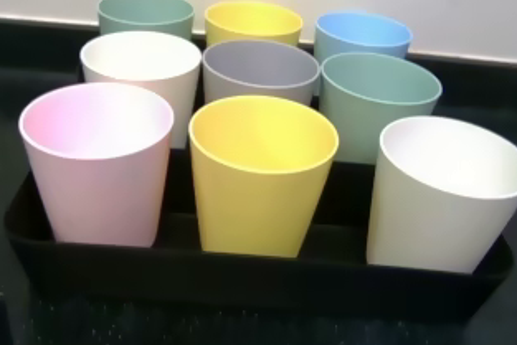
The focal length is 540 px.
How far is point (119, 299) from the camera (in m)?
0.285
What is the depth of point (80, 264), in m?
0.263
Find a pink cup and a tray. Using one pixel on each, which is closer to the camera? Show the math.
Pink cup: pixel (94, 124), depth: about 29.6 cm
Tray: pixel (326, 283), depth: about 26.5 cm
Depths: 26.5 < 29.6
Closer to the camera: tray
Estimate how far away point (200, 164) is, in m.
0.257
